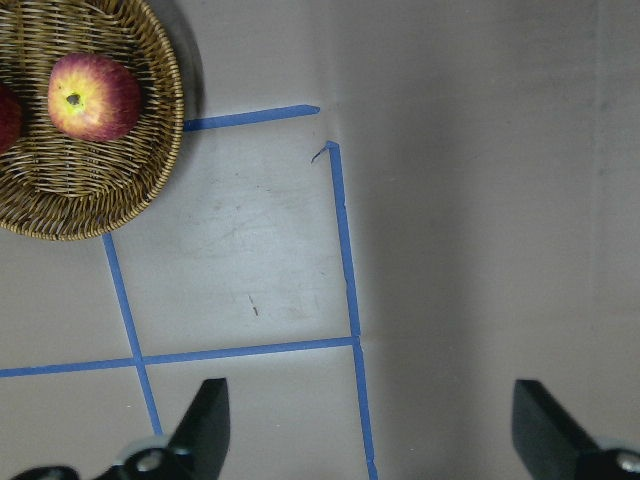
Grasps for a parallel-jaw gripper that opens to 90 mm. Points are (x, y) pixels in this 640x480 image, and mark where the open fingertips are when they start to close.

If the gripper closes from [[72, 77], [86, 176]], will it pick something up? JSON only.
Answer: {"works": false, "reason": "finger_hits_object"}

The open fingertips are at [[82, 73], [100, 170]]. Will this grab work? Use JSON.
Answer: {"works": false, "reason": "finger_hits_object"}

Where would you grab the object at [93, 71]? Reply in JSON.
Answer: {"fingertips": [[93, 43], [101, 148]]}

